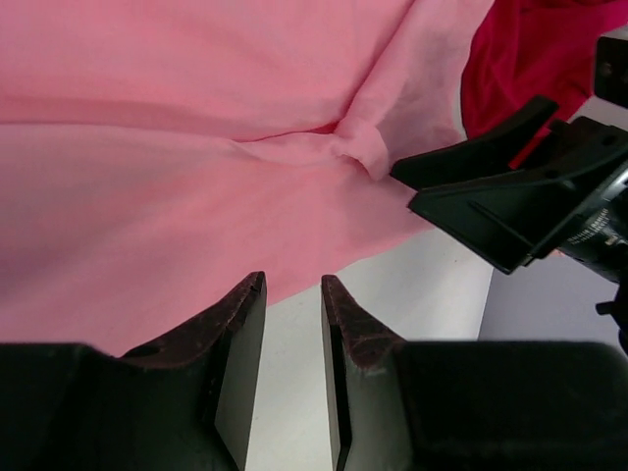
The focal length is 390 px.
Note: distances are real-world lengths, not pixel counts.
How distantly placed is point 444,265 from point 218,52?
39.9 centimetres

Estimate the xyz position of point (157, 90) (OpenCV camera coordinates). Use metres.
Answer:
(-0.063, -0.063, 0.162)

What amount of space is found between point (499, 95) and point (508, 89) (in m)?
0.014

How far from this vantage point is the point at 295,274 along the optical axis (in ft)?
0.875

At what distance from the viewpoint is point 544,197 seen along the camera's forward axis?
228 millimetres

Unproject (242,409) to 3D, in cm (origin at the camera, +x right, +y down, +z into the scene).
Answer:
(-1.7, 4.5, 10.2)

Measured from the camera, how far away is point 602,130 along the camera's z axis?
22.0 centimetres

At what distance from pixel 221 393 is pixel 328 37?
8.47 inches

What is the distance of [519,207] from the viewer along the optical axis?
233 millimetres

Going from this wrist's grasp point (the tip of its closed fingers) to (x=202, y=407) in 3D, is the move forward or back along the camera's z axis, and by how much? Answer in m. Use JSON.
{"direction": "back", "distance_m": 0.085}

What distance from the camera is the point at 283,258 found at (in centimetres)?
25.2

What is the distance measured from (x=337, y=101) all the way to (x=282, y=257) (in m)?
0.107

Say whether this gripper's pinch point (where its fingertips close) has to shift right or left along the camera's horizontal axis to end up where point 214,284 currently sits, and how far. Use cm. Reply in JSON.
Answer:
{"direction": "left", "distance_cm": 4.6}

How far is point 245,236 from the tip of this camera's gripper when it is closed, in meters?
0.081

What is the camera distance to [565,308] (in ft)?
2.213

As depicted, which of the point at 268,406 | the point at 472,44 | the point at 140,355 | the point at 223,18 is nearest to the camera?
the point at 140,355

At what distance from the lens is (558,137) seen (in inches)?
10.30

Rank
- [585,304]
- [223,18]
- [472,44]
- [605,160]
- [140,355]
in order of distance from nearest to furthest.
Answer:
[140,355]
[223,18]
[605,160]
[472,44]
[585,304]

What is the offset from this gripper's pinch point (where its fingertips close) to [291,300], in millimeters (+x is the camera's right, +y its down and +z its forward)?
(-5, 27, 124)

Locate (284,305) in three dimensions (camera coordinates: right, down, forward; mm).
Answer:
(-16, 46, 269)

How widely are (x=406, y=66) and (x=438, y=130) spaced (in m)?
0.099

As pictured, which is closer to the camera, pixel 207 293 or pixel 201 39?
pixel 201 39

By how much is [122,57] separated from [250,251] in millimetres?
119

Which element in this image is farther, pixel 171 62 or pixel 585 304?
pixel 585 304

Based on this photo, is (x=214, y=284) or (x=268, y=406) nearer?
(x=214, y=284)

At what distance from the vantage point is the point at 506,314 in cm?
74.8

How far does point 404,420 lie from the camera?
0.035 metres
